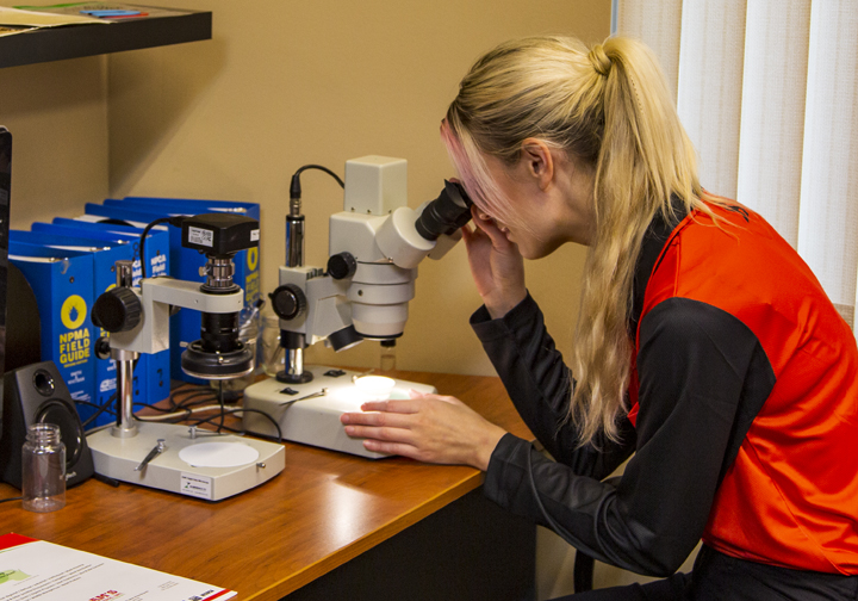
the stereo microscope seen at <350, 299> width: 0.25 metres
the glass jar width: 0.05 metres
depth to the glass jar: 1.50 metres
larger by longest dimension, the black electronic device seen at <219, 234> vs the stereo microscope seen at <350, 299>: the stereo microscope
